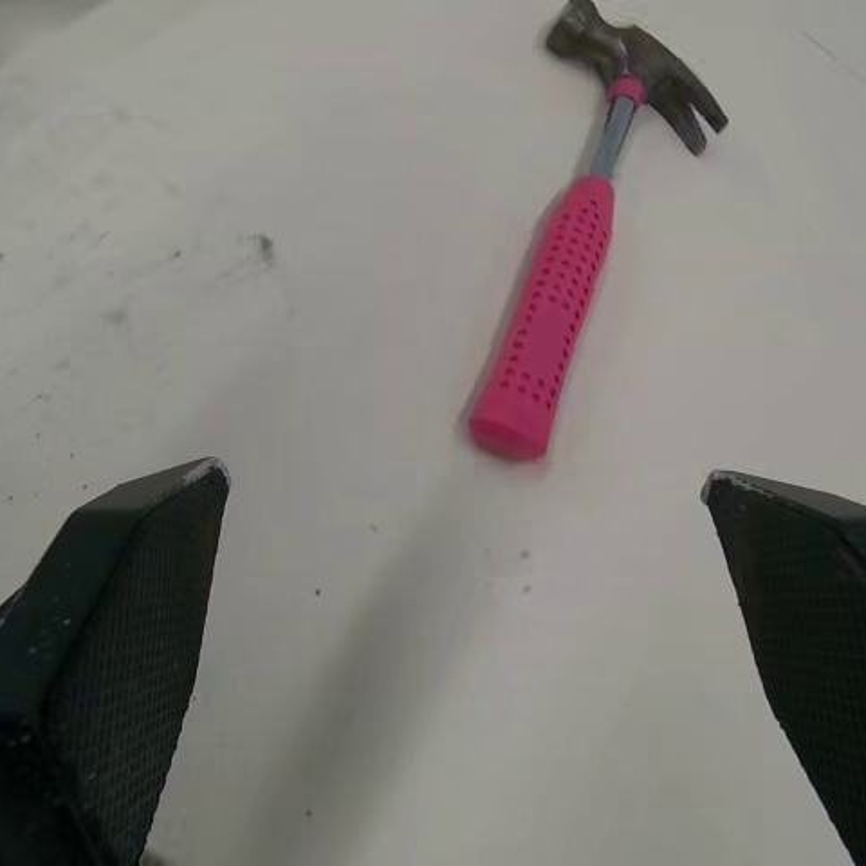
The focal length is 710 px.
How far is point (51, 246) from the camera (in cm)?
18.1
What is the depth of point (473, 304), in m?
0.21
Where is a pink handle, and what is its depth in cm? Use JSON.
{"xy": [511, 423], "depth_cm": 18.5}
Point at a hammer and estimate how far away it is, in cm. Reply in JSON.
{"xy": [639, 71], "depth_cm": 24.8}
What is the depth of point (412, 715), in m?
0.17
